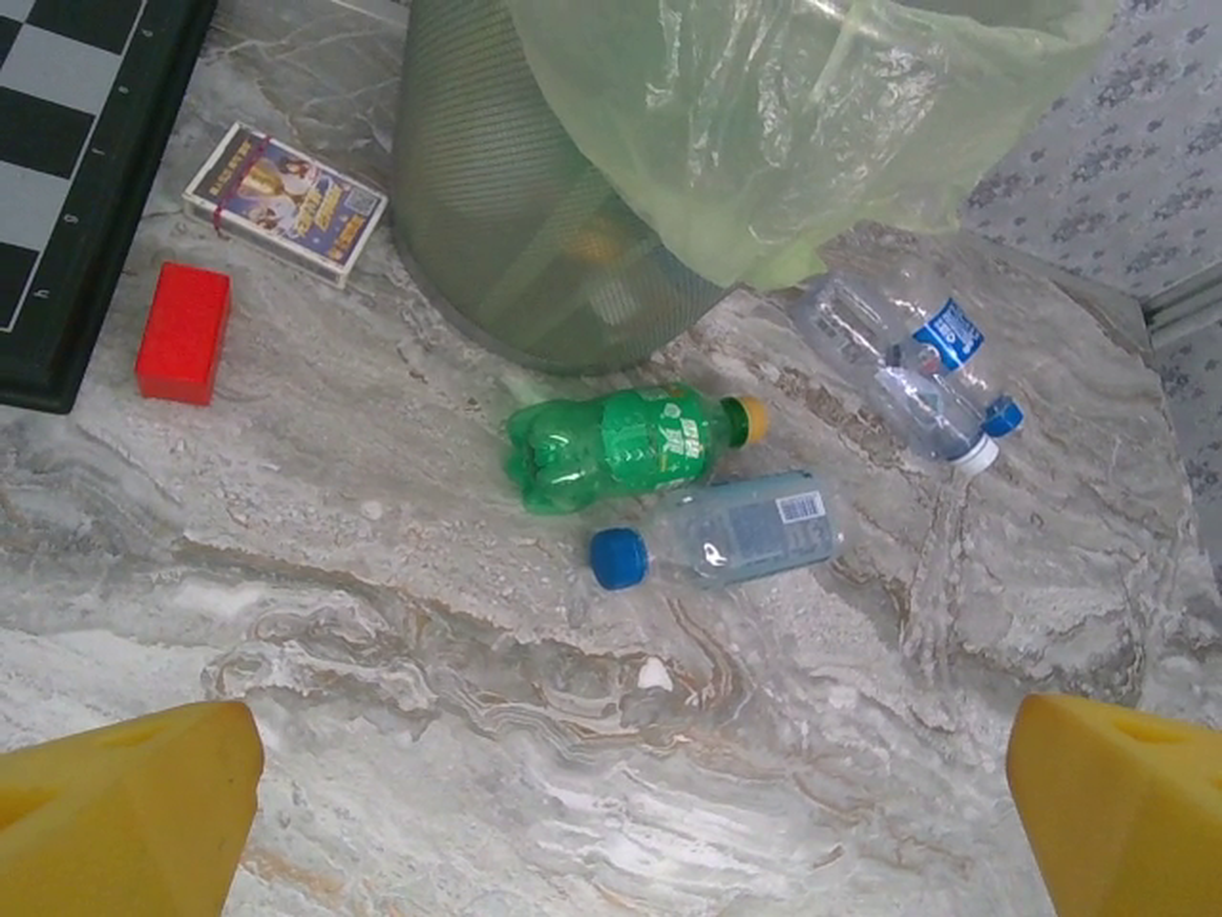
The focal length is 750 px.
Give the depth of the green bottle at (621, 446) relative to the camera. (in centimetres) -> 39.9 cm.
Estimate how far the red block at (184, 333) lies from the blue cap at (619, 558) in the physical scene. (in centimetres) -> 23.6 cm.
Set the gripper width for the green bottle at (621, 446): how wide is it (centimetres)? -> 5.6 cm.
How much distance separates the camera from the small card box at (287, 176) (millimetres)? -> 411 mm.
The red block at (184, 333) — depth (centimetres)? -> 34.8 cm.
